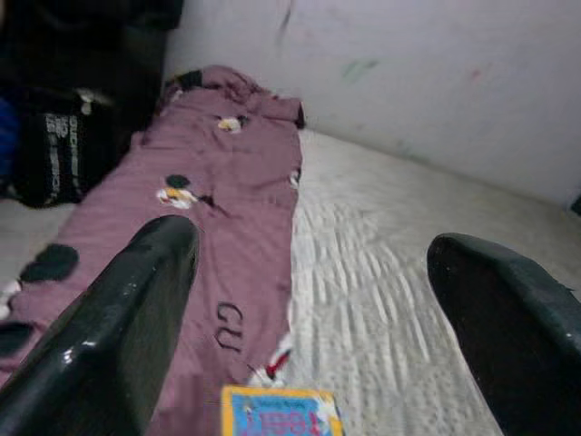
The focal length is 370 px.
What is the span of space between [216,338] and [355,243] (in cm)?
44.4

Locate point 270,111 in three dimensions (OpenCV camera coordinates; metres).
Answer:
(-0.073, -0.378, 1.296)

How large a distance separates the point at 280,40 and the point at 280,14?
8.2cm

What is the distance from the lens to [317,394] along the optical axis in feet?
1.65

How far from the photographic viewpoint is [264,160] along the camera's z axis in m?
1.01

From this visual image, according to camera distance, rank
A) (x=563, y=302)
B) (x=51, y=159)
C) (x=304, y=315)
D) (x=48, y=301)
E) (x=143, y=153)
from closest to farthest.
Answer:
(x=563, y=302) < (x=48, y=301) < (x=304, y=315) < (x=143, y=153) < (x=51, y=159)

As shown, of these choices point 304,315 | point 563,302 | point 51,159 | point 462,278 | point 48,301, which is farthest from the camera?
point 51,159

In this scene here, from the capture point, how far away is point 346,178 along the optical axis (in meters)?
1.16

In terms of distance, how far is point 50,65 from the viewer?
993 mm

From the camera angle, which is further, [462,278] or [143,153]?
[143,153]

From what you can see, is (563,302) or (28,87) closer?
(563,302)

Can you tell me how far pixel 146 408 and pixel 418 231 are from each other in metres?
1.00

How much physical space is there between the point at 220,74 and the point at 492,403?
1.37m

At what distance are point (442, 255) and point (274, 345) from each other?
0.47 meters

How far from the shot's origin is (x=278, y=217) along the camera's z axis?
2.650 feet

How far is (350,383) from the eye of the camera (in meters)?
0.54

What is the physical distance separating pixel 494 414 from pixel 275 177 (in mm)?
894

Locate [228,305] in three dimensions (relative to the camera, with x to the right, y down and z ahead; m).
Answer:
(-0.095, 0.130, 0.561)

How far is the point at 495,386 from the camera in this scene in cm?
7.3

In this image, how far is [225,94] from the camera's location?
128.2cm

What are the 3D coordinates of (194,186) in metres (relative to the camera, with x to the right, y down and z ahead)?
(-0.213, -0.072, 0.822)

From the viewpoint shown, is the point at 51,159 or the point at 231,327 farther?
the point at 51,159

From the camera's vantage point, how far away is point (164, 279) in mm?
74
